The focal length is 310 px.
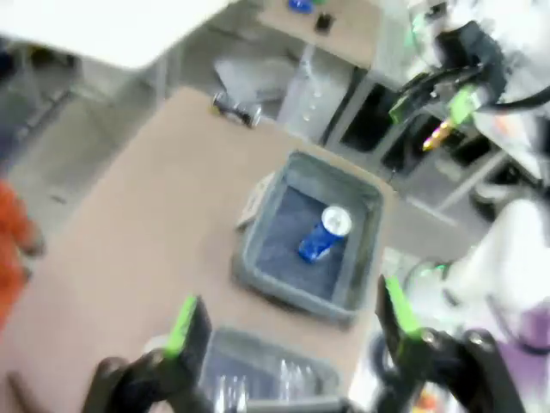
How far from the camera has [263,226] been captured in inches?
23.34

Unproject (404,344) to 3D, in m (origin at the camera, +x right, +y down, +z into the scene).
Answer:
(0.044, 0.046, 0.095)

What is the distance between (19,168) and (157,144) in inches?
54.72

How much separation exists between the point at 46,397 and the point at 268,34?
302.3cm

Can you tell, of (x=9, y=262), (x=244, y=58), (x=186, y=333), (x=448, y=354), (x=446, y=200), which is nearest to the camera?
(x=448, y=354)

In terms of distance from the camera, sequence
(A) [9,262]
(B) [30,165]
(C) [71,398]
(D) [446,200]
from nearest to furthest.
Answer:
(C) [71,398], (A) [9,262], (B) [30,165], (D) [446,200]

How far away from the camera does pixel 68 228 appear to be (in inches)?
19.05

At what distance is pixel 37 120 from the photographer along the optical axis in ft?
4.693

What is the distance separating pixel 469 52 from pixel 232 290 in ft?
1.662

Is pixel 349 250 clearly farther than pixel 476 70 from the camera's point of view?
Yes

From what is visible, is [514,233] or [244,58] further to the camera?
[244,58]

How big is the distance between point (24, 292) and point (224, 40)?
256.9cm

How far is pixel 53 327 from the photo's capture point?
39.4 cm

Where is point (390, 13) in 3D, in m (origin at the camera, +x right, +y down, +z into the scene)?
(0.938, -1.616, 2.064)

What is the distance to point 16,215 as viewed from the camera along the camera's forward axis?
49.5 centimetres

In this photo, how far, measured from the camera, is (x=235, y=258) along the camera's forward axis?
0.540 meters

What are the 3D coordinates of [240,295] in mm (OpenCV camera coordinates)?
(-62, 146, 526)

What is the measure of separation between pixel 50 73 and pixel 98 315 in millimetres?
2125

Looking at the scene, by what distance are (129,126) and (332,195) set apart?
1.505m

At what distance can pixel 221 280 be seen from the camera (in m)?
0.529

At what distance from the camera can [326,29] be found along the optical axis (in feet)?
4.637

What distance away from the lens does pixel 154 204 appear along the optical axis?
1.839ft
